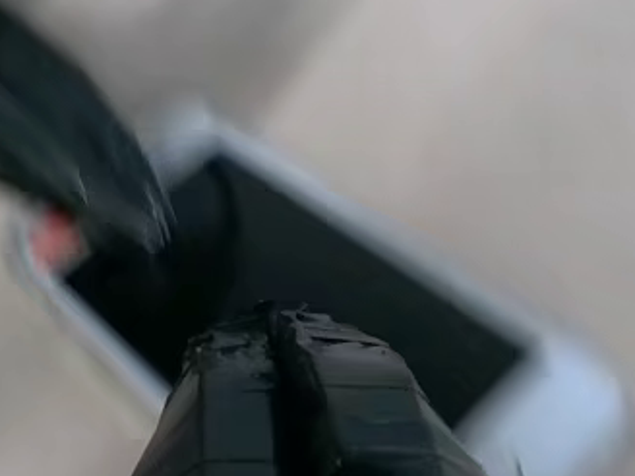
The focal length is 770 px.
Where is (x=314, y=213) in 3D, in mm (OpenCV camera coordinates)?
(-1, -5, 163)

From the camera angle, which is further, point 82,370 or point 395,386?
point 82,370

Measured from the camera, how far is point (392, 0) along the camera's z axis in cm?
20.4

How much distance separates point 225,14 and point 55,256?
8.6 centimetres

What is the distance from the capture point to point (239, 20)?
0.672ft

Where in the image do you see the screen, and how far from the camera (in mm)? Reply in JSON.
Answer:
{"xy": [361, 287], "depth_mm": 152}

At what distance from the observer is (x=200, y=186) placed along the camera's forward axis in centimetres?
16.9

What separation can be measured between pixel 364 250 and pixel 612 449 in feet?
0.185

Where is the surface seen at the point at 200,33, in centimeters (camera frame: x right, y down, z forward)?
(-3.1, -5.4, 20.2)

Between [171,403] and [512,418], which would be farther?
[512,418]

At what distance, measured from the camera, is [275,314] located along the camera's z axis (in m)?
0.093

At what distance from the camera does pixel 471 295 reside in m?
0.149

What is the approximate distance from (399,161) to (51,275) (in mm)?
79

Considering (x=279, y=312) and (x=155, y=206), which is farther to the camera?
(x=155, y=206)

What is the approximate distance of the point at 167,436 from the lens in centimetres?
6.9

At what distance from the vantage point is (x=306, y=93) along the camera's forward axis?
7.39 inches

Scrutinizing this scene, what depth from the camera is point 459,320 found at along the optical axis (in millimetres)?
146

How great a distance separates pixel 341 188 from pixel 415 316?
0.115 ft
